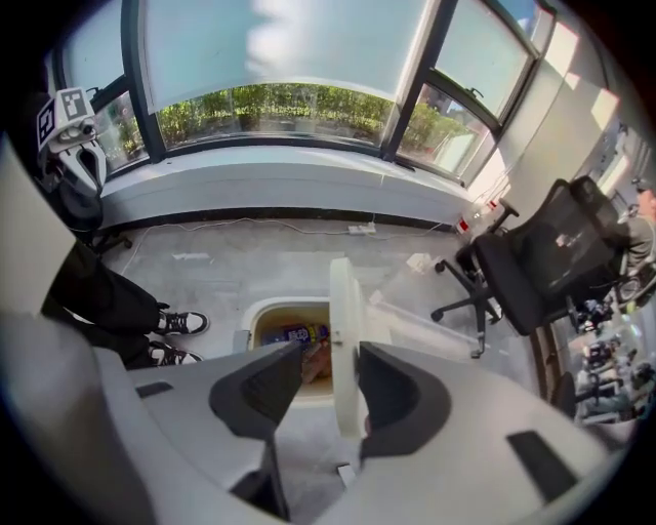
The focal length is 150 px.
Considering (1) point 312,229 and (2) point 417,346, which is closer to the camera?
(2) point 417,346

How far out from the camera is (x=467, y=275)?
3.195 ft

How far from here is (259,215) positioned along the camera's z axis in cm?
93.2

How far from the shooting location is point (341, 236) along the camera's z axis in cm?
97.0

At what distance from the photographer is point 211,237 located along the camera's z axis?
0.819m

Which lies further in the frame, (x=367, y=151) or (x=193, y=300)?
(x=367, y=151)

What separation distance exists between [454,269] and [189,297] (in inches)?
61.05

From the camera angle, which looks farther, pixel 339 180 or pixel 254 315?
pixel 339 180

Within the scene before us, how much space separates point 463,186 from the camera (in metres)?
1.084

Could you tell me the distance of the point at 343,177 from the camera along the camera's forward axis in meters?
0.782

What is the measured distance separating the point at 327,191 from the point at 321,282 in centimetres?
52.2

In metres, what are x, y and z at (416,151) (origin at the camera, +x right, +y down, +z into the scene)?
(0.688, -0.894, 0.960)

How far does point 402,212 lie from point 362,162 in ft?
1.485

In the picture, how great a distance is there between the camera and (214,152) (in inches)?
27.46

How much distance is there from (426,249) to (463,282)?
1.174ft

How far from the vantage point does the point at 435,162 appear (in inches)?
40.71

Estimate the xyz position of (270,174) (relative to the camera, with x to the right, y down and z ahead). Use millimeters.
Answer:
(-310, -472, 716)

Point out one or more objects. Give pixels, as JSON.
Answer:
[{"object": "black office chair", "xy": [554, 261]}]
